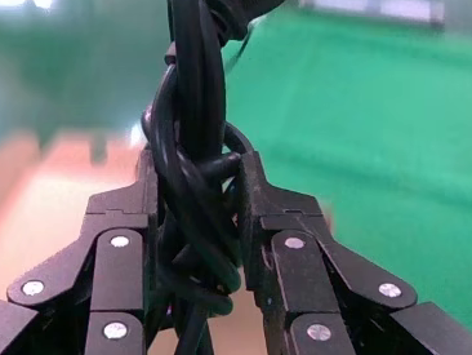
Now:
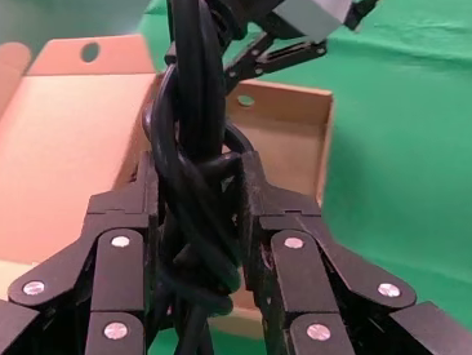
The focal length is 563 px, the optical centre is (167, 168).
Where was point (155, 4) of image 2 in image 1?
hidden
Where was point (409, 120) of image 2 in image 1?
[403, 246]
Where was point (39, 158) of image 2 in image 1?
[33, 247]
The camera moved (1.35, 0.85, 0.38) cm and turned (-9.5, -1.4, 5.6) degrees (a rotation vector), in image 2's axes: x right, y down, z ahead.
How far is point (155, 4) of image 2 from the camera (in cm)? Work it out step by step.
Same point in image 1: hidden, so can't triangulate
Estimated depth ~ 69.4 cm
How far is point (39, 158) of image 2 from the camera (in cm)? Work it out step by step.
Same point in image 1: (33, 247)
Lens distortion: small
Corrected for the turn = (33, 247) rotated by (9.5, 1.4, -5.6) degrees = (53, 165)
Disparity in x = 53 - 39 = 14 px
Pixels from centre = 53 - 167 = -114 px
Depth = (focal length * move right - pixels from centre * move ahead) / disparity = (563 * 1.35 - (-114) * 0.38) / 14 = (760.05 - (-43.32)) / 14 = 803.37 / 14 = 57.4 cm
